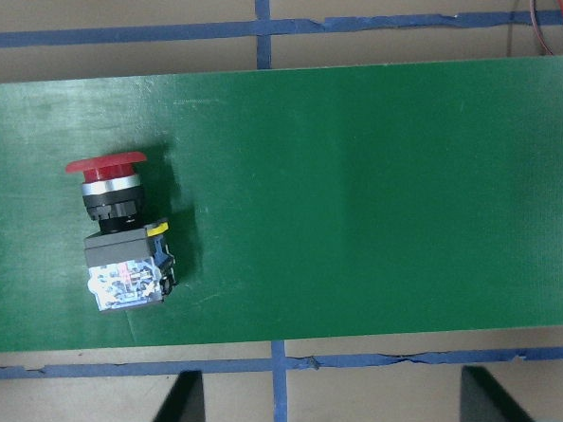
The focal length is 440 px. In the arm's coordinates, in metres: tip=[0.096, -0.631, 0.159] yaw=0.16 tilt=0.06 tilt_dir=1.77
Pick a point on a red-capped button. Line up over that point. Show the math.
Red-capped button: at (108, 167)
Going straight down, the gripper lands at: (318, 313)
Offset right in the image: about -0.106 m
Offset up in the image: about 0.084 m
Image right, in the arm's axes = (cos(yaw), sin(yaw)) = (cos(0.16), sin(0.16)) = (0.987, 0.159)
Image up, in the arm's axes = (-sin(yaw), cos(yaw)) = (-0.159, 0.987)
Move = offset right * image right + offset up * image up = -0.106 * (0.987, 0.159) + 0.084 * (-0.159, 0.987) = (-0.118, 0.066) m
Target = tip + move = (0.096, -0.631) + (-0.118, 0.066) = (-0.022, -0.565) m
Length of the move = sqrt((-0.118)^2 + 0.066^2) = 0.135 m
Lined up before the move (within 0.02 m)? 0.135 >= 0.02, so no
